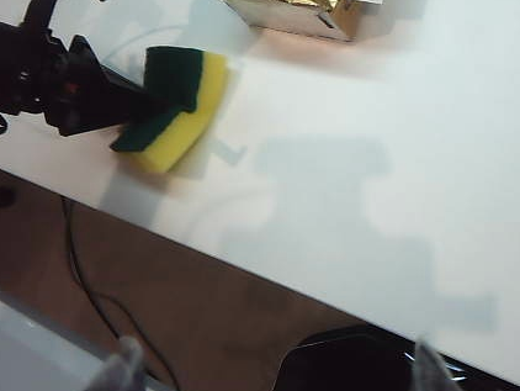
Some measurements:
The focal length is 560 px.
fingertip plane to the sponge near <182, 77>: 13.2 in
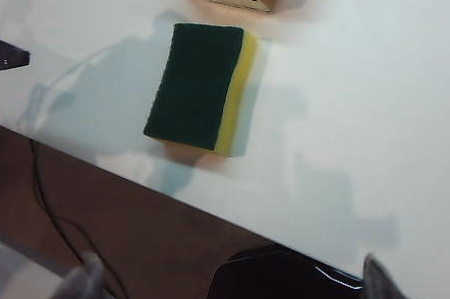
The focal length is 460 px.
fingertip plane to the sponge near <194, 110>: 9.6 in
